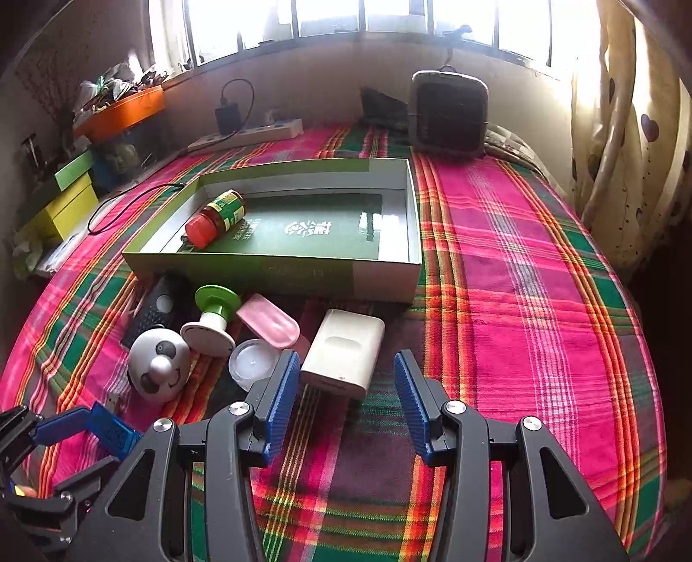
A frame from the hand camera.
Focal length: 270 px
The pink case at pixel [268, 320] sits 0.135 m from the camera.
The distance from the camera to the white power adapter at pixel [346, 342] is 0.128 m.
Of the dark speaker at pixel [450, 114] and the black remote at pixel [158, 309], the camera is farther from the dark speaker.
